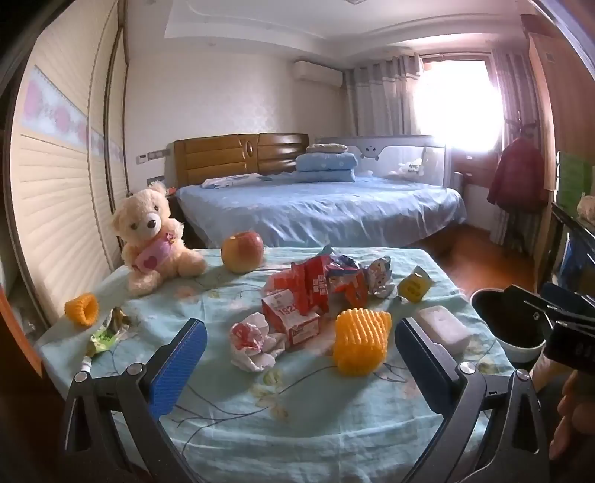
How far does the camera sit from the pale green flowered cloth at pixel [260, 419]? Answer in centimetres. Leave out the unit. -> 18.2
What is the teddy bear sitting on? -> The teddy bear is sitting on the flowered cloth in the foreground.
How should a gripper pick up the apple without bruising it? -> Gently, with a light, even grip
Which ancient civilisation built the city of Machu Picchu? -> The Inca
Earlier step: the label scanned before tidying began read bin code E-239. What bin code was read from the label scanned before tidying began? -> E-239
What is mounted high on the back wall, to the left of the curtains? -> It is a white air conditioner.
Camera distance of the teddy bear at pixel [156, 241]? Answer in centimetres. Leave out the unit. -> 38.9
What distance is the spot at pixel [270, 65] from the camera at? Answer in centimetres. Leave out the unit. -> 228.8
